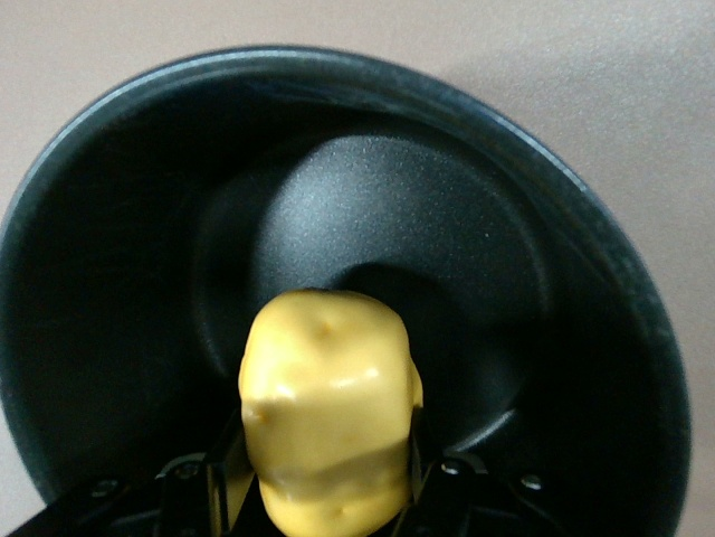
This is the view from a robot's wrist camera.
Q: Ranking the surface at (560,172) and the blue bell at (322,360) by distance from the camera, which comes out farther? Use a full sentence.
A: This image doesn't seem to have a blue bell in it.
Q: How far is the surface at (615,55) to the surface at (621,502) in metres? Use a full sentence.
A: The Euclidean distance from the surface at (615,55) to the surface at (621,502) measures 0.134 m.
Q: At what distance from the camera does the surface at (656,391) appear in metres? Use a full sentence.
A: In camera coordinates, the surface at (656,391) has a depth of 0.084 m.
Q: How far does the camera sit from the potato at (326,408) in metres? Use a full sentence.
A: The potato at (326,408) sits 0.128 m from the camera.
